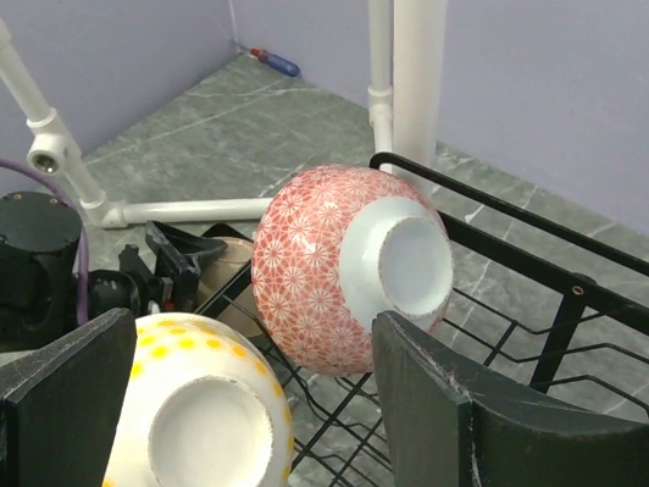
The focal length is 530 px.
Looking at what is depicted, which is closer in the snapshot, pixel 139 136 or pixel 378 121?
pixel 378 121

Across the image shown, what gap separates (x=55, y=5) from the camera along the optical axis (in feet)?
2.172

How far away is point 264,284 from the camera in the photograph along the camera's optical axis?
257mm

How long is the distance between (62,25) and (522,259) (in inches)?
26.41

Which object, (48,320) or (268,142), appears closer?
(48,320)

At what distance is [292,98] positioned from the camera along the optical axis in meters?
0.818

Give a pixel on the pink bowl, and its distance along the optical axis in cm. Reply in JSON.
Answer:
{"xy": [320, 271], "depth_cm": 24.2}

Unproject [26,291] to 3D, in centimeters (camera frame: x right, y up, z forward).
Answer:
(-19.1, -3.0, 31.9)

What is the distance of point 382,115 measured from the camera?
728 millimetres

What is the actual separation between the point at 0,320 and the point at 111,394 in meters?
0.261

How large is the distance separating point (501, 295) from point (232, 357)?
404mm

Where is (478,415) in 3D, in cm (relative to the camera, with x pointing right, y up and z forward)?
(2.2, -2.4, 7.7)

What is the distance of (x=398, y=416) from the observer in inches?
4.66

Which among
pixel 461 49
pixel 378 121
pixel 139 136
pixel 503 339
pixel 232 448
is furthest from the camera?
pixel 139 136

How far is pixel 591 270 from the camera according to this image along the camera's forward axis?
0.580 m

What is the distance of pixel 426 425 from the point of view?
0.325ft

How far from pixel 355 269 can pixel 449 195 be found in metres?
0.447

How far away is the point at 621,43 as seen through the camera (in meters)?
0.514
